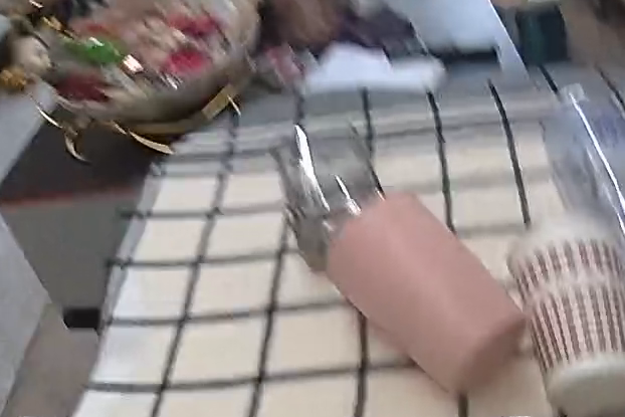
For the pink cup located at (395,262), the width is 2.6 inches.
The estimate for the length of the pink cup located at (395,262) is 4.6 inches.
